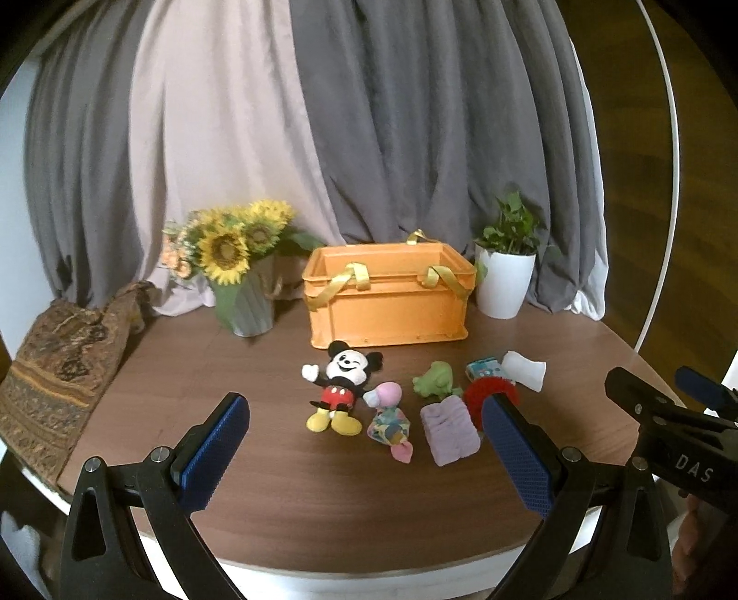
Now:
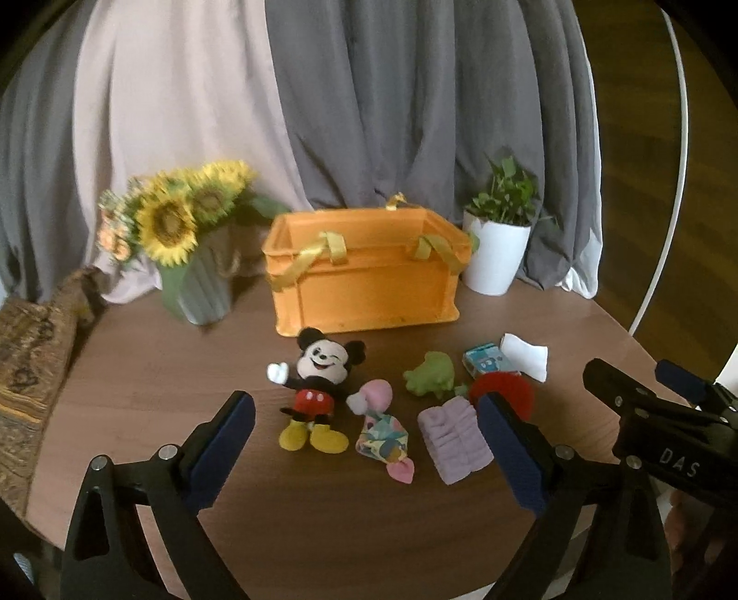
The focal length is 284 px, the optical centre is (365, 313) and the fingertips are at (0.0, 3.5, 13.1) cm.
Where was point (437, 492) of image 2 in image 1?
[431, 472]
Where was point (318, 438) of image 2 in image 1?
[337, 422]
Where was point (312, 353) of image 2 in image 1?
[338, 359]
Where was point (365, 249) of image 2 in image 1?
[384, 277]
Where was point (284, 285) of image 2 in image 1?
[318, 306]
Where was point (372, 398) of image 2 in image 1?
[384, 395]
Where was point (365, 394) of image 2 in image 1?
[378, 392]
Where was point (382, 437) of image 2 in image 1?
[387, 422]
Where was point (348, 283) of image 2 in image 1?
[371, 305]
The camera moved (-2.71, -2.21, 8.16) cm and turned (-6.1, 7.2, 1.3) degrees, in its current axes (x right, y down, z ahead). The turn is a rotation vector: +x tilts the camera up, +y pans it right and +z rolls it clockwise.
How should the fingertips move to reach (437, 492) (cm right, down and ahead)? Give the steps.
Match in image 1: (431, 472)
Lens distortion: too large to triangulate
Depth by eye ≈ 22.9 cm
Right of the camera ≈ 6.9 cm
Down from the camera ≈ 17.4 cm
From the fingertips = (right, down, depth) - fingertips = (6.9, 17.4, 22.9) - (0.0, 3.5, 13.1) = (6.9, 13.9, 9.8) cm
Would closing now pinch that exact spot? no
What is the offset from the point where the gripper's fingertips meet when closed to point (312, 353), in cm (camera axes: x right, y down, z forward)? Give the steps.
Match in image 1: (338, 359)
Lens distortion: small
Without the rotation = (338, 359) rotated by (6.1, -7.2, -1.3) degrees = (303, 330)
Disparity in y = 330 - 353 = -23 px
Pixels from centre = 330 - 313 = 17 px
Depth = (focal length · move down - pixels from centre · move ahead) / disparity = (284 · (-2.21) - 17 · 8.16) / (-23) = (-627.64 - 138.72) / (-23) = -766.36 / (-23) = 33.3 cm
Right of the camera ≈ -6.4 cm
Down from the camera ≈ 4.8 cm
From the fingertips = (right, down, depth) - fingertips = (-6.4, 4.8, 33.3) - (0.0, 3.5, 13.1) = (-6.4, 1.3, 20.2) cm
Would closing now pinch that exact spot? no
